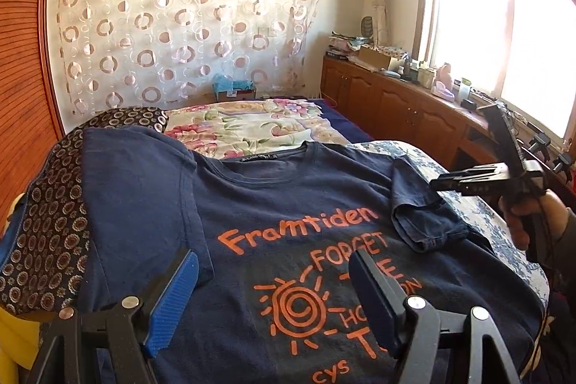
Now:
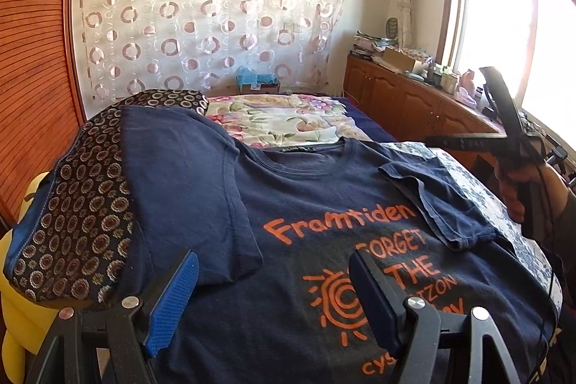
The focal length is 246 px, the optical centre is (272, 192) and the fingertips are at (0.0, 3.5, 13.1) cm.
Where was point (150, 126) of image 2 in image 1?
[108, 147]
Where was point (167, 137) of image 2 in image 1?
[123, 158]
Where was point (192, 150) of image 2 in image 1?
[147, 168]
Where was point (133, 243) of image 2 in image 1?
[89, 260]
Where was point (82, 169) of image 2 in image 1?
[49, 192]
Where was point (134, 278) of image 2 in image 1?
[89, 291]
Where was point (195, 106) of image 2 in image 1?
[153, 123]
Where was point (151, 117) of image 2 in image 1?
[109, 139]
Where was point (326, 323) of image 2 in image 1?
[275, 332]
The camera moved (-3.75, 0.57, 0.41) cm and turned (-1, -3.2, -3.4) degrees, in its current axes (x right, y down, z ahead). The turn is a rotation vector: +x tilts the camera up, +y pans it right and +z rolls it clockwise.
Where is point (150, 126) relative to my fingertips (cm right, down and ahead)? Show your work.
Match in image 1: (108, 147)
Lens distortion: too large to triangulate
Depth by eye ≈ 23.0 cm
Right of the camera ≈ -12.9 cm
Down from the camera ≈ -6.9 cm
From the fingertips = (right, down, depth) - fingertips = (-12.9, -6.9, 23.0) - (0.0, 3.5, 13.1) = (-12.9, -10.4, 9.9) cm
Would the fingertips close on that exact spot? no
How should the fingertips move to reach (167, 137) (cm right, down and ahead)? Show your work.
Match in image 1: (123, 158)
Lens distortion: too large to triangulate
Depth by eye ≈ 23.0 cm
Right of the camera ≈ -10.7 cm
Down from the camera ≈ -5.6 cm
From the fingertips = (right, down, depth) - fingertips = (-10.7, -5.6, 23.0) - (0.0, 3.5, 13.1) = (-10.7, -9.1, 9.9) cm
Would the fingertips close on that exact spot? no
